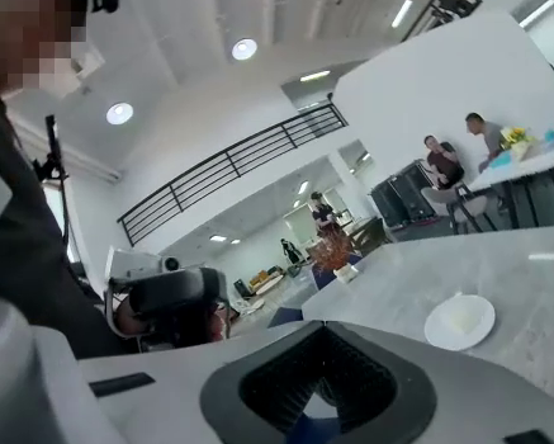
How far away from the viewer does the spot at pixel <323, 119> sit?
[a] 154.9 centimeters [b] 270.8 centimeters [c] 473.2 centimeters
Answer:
[c]
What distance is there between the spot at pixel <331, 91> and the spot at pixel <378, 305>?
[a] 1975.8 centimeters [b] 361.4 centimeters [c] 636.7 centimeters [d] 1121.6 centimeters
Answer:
[c]
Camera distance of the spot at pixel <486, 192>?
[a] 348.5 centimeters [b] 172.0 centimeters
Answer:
[b]
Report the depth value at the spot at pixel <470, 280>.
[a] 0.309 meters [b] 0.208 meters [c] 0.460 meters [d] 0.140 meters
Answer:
[a]
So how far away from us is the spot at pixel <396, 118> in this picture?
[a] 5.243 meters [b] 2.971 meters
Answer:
[b]
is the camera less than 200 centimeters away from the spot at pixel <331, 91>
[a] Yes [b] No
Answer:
[b]
